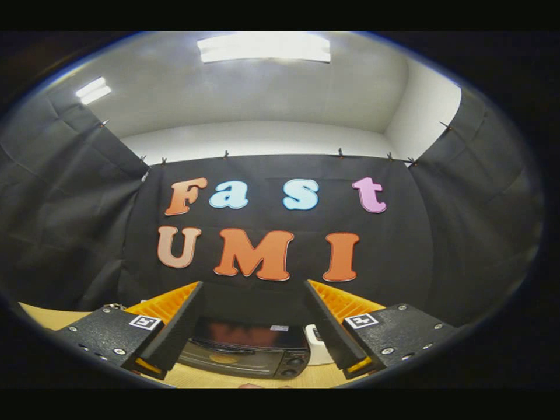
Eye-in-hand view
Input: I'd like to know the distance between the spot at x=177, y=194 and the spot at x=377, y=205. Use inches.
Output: ~54.5 in
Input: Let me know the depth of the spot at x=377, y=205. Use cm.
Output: ~91.7 cm
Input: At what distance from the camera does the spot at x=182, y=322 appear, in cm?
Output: ~6.3 cm
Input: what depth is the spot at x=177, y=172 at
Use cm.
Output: ~93.1 cm
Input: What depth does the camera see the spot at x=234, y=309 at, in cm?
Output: ~67.5 cm
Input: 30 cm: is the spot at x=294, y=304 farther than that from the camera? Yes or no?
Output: yes
